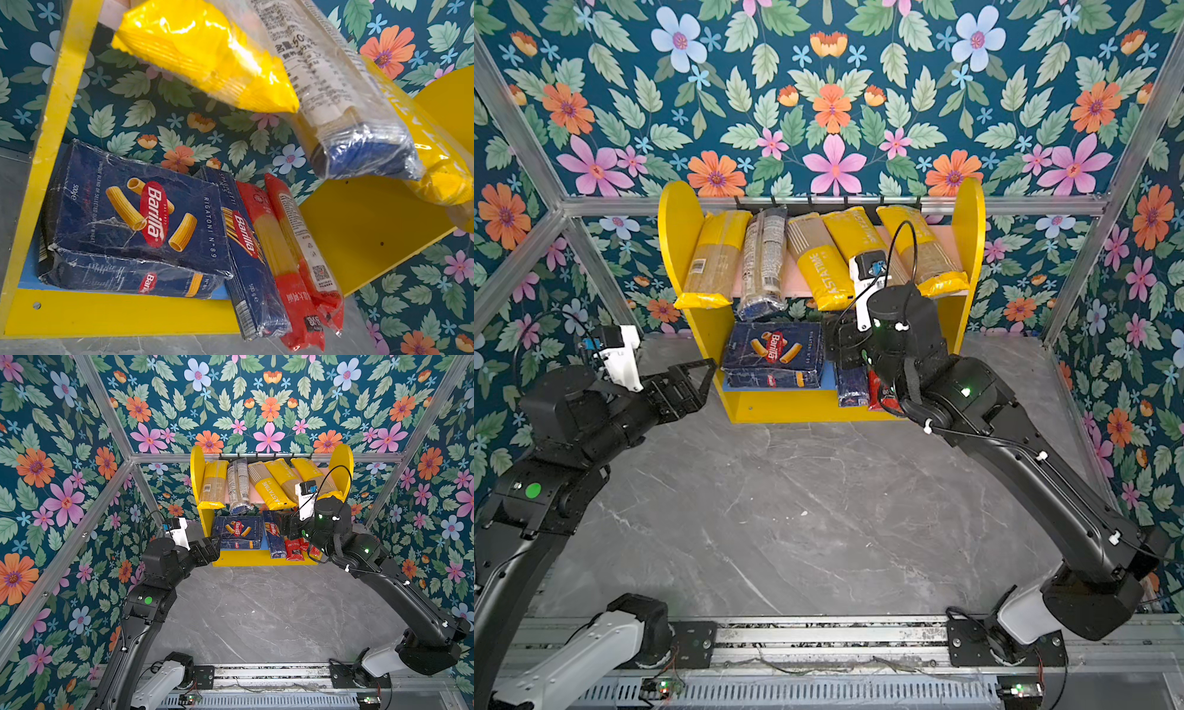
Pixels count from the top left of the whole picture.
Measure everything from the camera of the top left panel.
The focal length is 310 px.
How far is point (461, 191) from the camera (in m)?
0.245
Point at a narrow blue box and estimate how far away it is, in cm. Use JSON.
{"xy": [249, 267], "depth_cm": 42.9}
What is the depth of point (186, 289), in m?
0.362
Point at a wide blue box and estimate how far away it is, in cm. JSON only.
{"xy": [134, 219], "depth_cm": 34.1}
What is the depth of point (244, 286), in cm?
41.3
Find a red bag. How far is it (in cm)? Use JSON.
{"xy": [318, 276], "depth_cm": 49.9}
